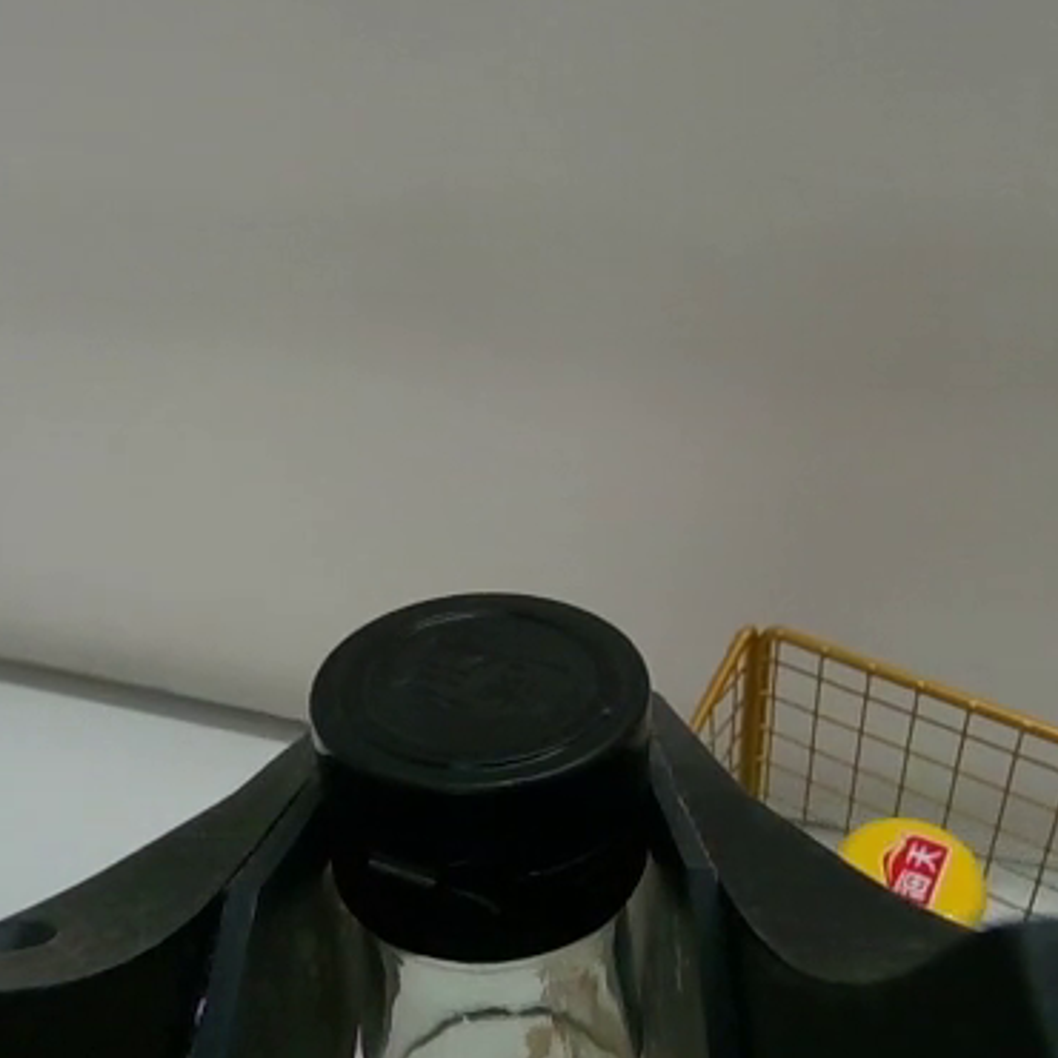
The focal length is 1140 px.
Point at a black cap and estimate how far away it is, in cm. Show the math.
Pixel: (478, 722)
Edge pixels: (477, 595), (486, 958)
Span in pixels = √((486 − 477)² + (958 − 595)²) = 363 px
True span ≈ 3.5 cm
Depth = focal length × true span ÷ span in pixels = 1140 × 3.5 ÷ 363 = 11.0 cm
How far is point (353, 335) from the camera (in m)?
0.507
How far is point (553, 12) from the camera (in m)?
0.406
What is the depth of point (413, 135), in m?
0.448
